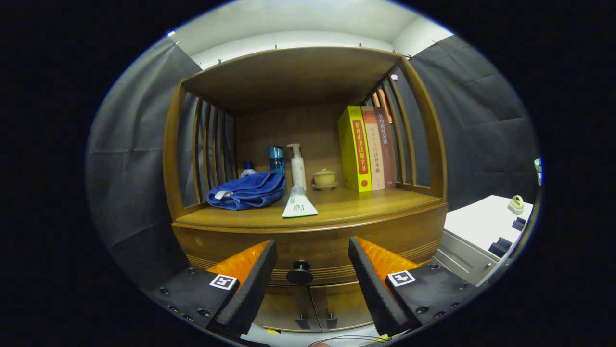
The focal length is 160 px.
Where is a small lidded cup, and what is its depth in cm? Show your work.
Location: (324, 178)
Endpoints: (312, 180), (336, 177)
Size in pixels = √((336 − 312)² + (180 − 177)²) = 24 px
True size ≈ 7.7 cm
Distance = focal length × true size / size in pixels = 160 × 7.7 / 24 = 51.3 cm
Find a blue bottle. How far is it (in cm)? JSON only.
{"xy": [276, 160], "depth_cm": 50.4}
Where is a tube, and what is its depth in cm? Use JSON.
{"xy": [299, 203], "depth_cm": 28.5}
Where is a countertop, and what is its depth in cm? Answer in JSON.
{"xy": [385, 204], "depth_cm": 25.6}
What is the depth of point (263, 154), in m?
0.542
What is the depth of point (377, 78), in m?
0.341
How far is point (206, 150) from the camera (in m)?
0.402
